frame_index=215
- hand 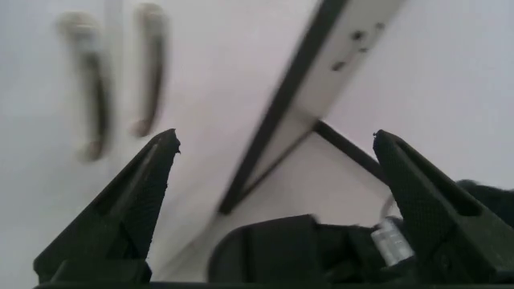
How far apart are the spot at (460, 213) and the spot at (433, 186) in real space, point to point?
11 millimetres
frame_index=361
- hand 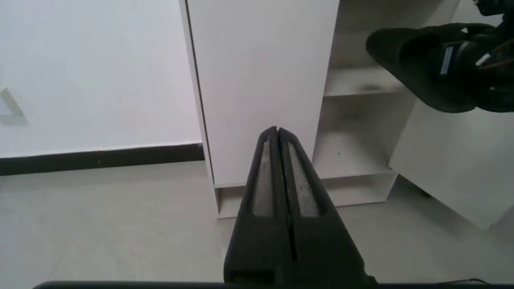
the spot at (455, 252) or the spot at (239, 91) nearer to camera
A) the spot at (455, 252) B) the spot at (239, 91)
B
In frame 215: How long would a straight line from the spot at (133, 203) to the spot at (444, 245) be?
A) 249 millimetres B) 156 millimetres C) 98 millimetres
C
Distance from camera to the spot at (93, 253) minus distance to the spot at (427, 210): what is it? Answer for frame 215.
-22 millimetres
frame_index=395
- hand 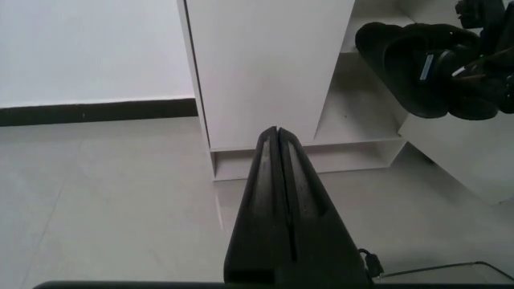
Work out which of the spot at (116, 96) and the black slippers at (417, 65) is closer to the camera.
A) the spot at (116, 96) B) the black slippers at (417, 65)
B
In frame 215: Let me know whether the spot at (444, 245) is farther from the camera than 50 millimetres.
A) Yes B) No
A
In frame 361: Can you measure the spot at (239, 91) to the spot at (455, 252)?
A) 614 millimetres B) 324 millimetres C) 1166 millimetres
A
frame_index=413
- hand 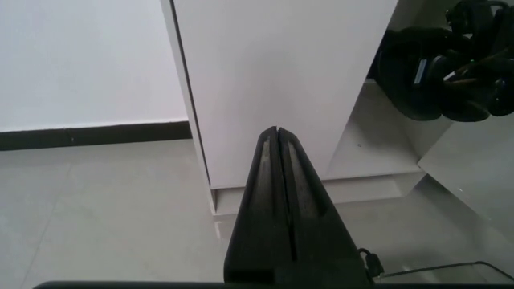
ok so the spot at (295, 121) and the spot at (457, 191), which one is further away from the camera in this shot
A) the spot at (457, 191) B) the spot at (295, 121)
A
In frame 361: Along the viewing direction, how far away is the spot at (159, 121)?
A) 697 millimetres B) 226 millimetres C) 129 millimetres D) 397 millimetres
A
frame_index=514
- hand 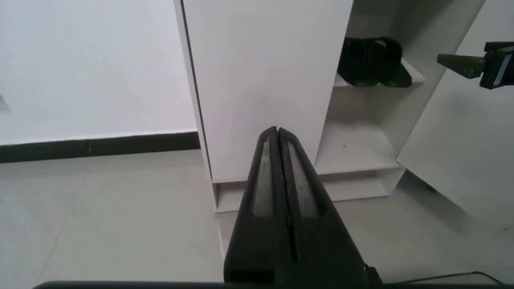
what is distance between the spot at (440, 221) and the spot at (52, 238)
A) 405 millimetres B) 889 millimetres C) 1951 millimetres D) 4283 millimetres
B
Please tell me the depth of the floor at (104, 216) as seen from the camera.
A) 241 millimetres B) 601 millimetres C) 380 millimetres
B
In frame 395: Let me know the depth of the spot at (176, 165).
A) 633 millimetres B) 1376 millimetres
A
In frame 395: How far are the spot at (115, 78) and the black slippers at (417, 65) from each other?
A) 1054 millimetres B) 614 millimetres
B
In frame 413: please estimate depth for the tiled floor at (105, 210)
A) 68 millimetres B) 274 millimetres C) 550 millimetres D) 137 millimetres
C
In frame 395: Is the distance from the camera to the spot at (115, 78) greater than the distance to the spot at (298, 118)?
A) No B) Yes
B
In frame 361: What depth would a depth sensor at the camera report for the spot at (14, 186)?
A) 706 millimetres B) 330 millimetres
A
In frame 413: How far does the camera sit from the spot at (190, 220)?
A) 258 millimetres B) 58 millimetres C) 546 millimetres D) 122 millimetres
C
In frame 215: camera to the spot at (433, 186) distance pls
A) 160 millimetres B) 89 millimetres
B
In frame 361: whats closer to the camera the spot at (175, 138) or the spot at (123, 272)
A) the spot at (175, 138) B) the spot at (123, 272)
B
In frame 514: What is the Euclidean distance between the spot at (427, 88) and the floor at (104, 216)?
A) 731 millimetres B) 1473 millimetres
A
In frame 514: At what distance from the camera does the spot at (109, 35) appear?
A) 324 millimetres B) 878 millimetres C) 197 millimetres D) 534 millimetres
D
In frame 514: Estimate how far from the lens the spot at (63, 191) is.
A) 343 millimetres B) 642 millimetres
B
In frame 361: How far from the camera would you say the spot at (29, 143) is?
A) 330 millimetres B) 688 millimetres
B
